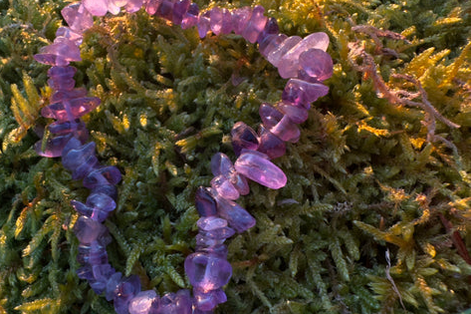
[request] Give the 3D distance separating pixel (183,36) and the lavender stone bead @ (260,169). In centimetres, please. No need to be exact. Don't use digits.
[reply] four centimetres
[request] Quick one: depth of the lavender stone bead @ (260,169), in centimetres? No need to be exact. Don't use digits.
[reply] thirteen centimetres
[request] How far from the camera would you say pixel (397,272) is, in centimetres? No need to be exact. Don't use digits.
[reply] thirteen centimetres
[request] Tell me the distance between the camera and pixel (217,204). In centimetres, please. No need to be exact. Don't use digits.
[reply] fourteen centimetres
[request] Where along the depth axis is pixel (183,36), counting from the camera, in centimetres? No need to be exact. Don't use digits.
[reply] fifteen centimetres
[request] What depth would a depth sensor at the camera report for pixel (156,75), in centimetres? No need to be exact. Don't use digits.
[reply] fifteen centimetres
[request] what's the real distance pixel (397,272) to pixel (156,75)
In centimetres, please. No need to be exact. Don't use digits.
[reply] seven centimetres
